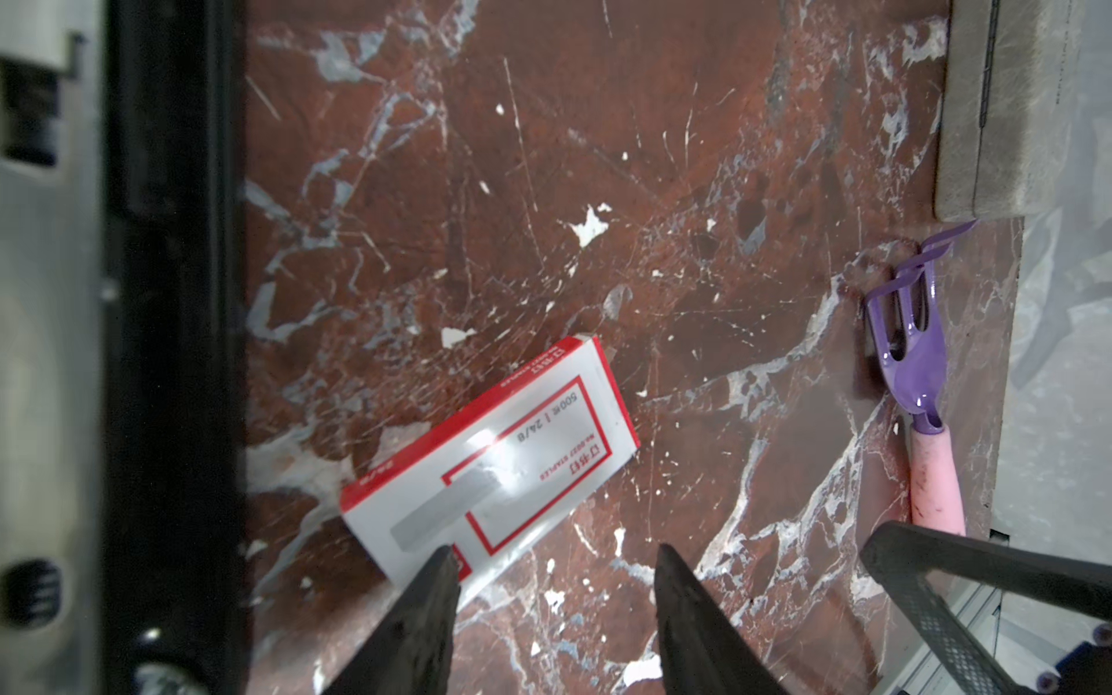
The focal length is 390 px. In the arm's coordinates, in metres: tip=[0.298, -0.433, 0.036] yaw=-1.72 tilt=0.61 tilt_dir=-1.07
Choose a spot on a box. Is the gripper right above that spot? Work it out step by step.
Box: pixel (488, 481)
Where the gripper would land: (523, 537)
Offset right in the image ~ -0.010 m
Offset up in the image ~ 0.018 m
Image right, in the arm's axes = (cos(yaw), sin(yaw)) = (cos(-1.72), sin(-1.72)) = (-0.149, -0.989)
Image up, in the arm's axes = (-sin(yaw), cos(yaw)) = (0.989, -0.149)
Move = offset right * image right + offset up * image up = -0.010 * (-0.149, -0.989) + 0.018 * (0.989, -0.149) = (0.019, 0.007) m
Target = tip + move = (0.298, -0.433) + (0.019, 0.007) = (0.317, -0.426) m
Distance to move = sqrt(0.019**2 + 0.007**2) = 0.02025 m
Lined up (within 0.02 m)? 0.02025 >= 0.02, so no
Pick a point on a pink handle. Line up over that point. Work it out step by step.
Pink handle: pixel (936, 493)
Where the gripper would land: (523, 537)
Offset right in the image ~ 0.272 m
Offset up in the image ~ -0.049 m (measured parallel to the ground, though from here the point appears above the landing spot)
Image right, in the arm's axes = (cos(yaw), sin(yaw)) = (cos(-1.72), sin(-1.72)) = (-0.149, -0.989)
Image up, in the arm's axes = (-sin(yaw), cos(yaw)) = (0.989, -0.149)
Move = offset right * image right + offset up * image up = 0.272 * (-0.149, -0.989) + (-0.049) * (0.989, -0.149) = (-0.089, -0.262) m
Target = tip + move = (0.298, -0.433) + (-0.089, -0.262) = (0.209, -0.695) m
Distance to move = sqrt((-0.089)**2 + (-0.262)**2) = 0.277 m
Lined up before moving (within 0.02 m)? 0.277 >= 0.02, so no
